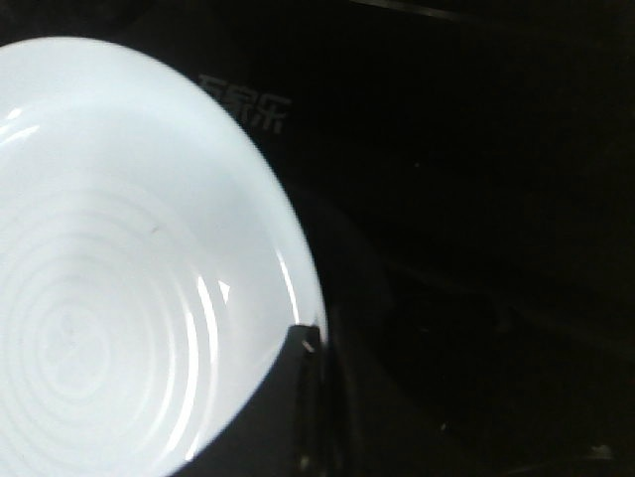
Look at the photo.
Are the camera and the surface at (510, 279) separated by more than 40 cm? True or false?
false
Is the surface at (602, 446) further back in the scene than the surface at (337, 453)? True or false?
true
As seen in the photo, which lies farther from the camera: the surface at (525, 214) or the plate at (119, 279)?
The surface at (525, 214) is deeper.
Is the surface at (451, 82) more distant from the camera than 8 cm? True or false?
true
what is distance of the surface at (98, 59) to the camera
I'd say 13.1 cm.
Is the gap between the camera and the surface at (598, 456) smaller than 40 cm? True or false?
true
Length of the straight line joining the surface at (525, 214) and the surface at (510, 279)?
Approximately 2.3 cm.
